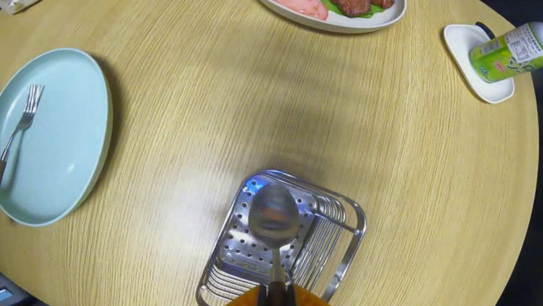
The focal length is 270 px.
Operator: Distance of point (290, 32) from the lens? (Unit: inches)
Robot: around 10.4 in
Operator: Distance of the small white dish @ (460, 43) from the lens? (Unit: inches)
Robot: around 11.1 in
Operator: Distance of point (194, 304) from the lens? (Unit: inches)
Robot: around 8.3 in
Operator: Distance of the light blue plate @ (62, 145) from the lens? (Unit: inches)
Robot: around 8.4 in
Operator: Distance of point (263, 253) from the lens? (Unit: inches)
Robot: around 8.7 in
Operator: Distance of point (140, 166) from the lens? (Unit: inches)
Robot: around 8.9 in
